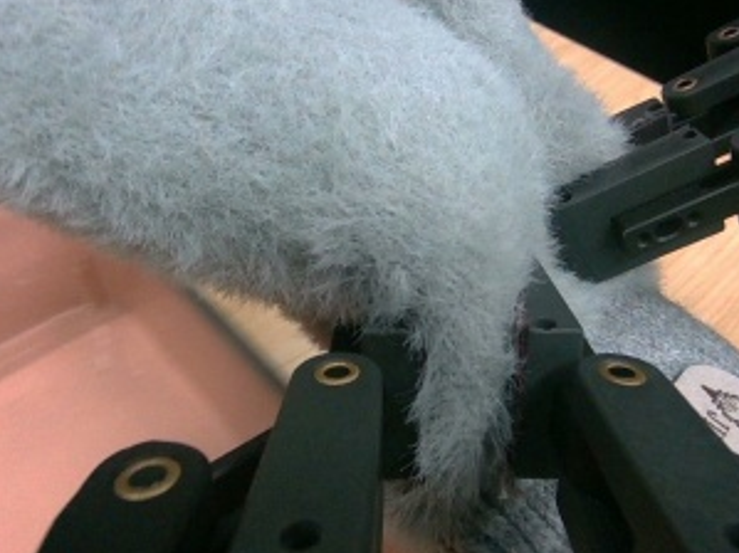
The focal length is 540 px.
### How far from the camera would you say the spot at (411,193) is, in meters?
The distance between the lens and the spot at (411,193) is 0.08 meters.

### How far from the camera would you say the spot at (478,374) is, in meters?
The distance between the lens and the spot at (478,374) is 0.08 meters.

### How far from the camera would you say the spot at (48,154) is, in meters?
The distance between the lens and the spot at (48,154) is 0.09 meters.

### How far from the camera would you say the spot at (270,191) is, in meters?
The distance between the lens and the spot at (270,191) is 0.08 meters.

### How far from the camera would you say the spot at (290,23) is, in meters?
The distance between the lens and the spot at (290,23) is 0.09 meters.

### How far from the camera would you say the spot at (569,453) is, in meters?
The distance between the lens and the spot at (569,453) is 0.07 meters.

